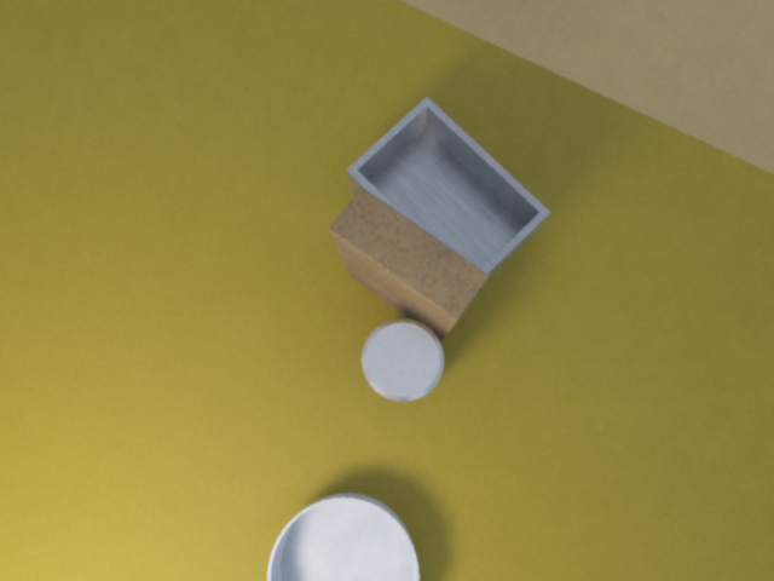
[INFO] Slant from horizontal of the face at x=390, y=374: 0°
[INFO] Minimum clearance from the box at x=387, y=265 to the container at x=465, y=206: 7 mm
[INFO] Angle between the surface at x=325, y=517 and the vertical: 90°
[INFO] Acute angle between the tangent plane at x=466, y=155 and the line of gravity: 0°
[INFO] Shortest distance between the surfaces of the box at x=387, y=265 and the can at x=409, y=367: 7 mm
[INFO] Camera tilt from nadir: 10°
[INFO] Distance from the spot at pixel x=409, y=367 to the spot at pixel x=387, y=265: 112 mm
